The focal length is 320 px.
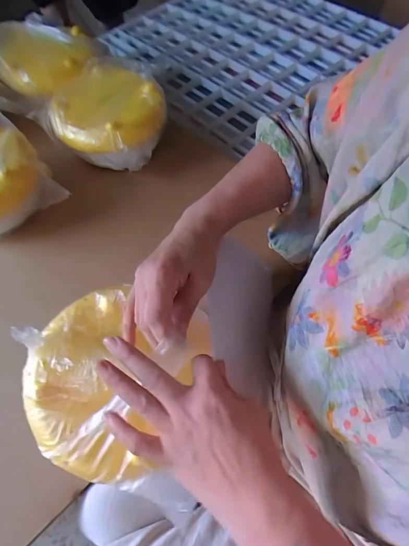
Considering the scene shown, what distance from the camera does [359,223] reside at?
9.27 inches

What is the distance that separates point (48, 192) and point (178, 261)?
1.021 feet

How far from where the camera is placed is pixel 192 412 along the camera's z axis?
0.24 metres

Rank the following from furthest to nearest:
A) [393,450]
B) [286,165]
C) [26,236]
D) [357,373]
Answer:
1. [26,236]
2. [286,165]
3. [357,373]
4. [393,450]

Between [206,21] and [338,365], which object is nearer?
[338,365]

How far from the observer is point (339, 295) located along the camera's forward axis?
0.814 ft

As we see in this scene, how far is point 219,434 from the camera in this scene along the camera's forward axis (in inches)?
8.82

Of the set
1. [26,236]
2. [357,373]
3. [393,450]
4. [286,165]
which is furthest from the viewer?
[26,236]

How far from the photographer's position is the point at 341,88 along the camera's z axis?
28.9cm

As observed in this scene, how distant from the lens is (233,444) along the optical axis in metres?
0.22

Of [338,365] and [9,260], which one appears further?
[9,260]

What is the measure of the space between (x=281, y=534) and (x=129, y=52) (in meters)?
0.97

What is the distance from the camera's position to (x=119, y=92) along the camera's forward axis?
521 mm

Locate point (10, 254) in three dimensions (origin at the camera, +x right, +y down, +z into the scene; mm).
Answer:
(-297, -28, 497)

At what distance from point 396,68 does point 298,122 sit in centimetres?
14.8

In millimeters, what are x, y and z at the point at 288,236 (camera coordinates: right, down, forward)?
(116, -51, 448)

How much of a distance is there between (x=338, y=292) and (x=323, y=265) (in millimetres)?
27

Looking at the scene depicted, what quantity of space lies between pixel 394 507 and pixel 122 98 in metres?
0.59

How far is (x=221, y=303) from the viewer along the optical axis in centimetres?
38.5

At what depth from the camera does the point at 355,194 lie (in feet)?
0.81

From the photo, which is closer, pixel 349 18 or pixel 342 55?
pixel 342 55

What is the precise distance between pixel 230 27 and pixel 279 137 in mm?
667

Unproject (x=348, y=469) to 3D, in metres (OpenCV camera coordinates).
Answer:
(0.113, 0.154, 0.255)
